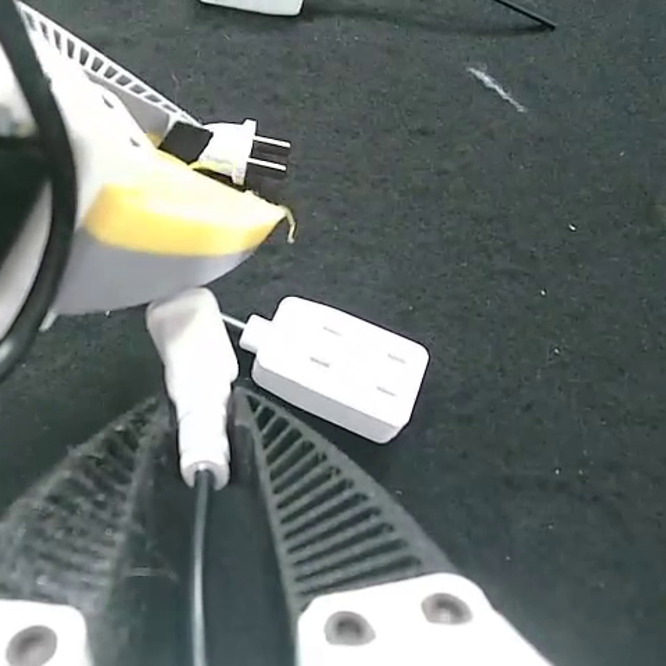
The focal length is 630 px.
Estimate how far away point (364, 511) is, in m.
0.095
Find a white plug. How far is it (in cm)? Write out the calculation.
Pixel: (193, 348)
Endpoints: (170, 397), (232, 383)
Span in pixels = √((232 − 170)² + (397 − 383)²) = 64 px
Real span ≈ 1.3 cm
Distance = focal length × real span / span in pixels = 630 × 1.3 / 64 = 12.8 cm
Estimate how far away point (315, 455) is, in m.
0.108
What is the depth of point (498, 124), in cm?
28.5
